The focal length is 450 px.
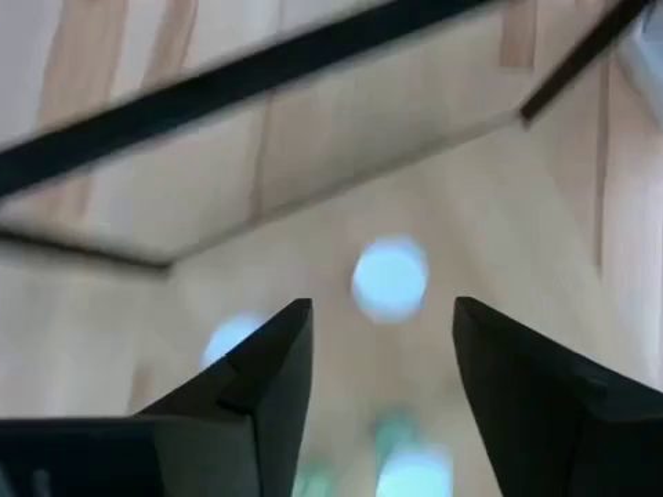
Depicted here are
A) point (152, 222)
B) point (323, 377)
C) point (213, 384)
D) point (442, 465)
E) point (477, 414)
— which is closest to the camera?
point (213, 384)

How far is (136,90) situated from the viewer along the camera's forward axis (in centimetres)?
28.3

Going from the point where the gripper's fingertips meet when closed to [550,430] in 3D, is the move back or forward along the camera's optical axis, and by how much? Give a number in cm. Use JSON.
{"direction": "back", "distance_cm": 4.2}

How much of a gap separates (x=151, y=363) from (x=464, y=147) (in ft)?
0.70

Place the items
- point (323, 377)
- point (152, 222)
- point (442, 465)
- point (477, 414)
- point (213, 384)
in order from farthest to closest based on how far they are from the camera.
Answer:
point (152, 222) → point (323, 377) → point (442, 465) → point (477, 414) → point (213, 384)

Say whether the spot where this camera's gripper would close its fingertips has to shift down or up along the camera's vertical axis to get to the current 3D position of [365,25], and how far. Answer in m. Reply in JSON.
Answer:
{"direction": "up", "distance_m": 0.066}

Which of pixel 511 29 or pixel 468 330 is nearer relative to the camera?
pixel 468 330

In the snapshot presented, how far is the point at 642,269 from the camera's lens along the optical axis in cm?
26.3

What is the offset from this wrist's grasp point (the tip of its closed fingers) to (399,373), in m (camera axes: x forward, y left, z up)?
(0.107, -0.018, -0.043)

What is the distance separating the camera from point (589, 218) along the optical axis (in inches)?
10.53

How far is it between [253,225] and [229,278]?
0.03 meters

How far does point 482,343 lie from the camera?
0.294 feet

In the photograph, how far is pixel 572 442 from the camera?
2.42 inches

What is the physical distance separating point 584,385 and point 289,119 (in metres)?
0.24

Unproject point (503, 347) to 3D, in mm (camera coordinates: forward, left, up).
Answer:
(81, -32, -18)

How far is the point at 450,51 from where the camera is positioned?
0.926 ft

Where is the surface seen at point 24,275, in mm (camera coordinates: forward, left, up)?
(270, 181, -16)

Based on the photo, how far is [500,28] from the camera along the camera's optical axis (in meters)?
0.28

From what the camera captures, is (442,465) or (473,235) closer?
(442,465)

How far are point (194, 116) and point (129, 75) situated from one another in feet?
0.75

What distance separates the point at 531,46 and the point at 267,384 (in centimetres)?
29.8

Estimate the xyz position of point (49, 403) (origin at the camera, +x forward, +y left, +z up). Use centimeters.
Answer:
(26.1, 16.1, -8.9)

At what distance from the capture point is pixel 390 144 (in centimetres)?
27.6

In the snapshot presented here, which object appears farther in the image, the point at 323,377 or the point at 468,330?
the point at 323,377

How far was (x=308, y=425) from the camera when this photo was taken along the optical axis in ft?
0.70

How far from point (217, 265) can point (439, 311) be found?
112 mm

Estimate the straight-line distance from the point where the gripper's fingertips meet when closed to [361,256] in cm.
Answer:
11.5
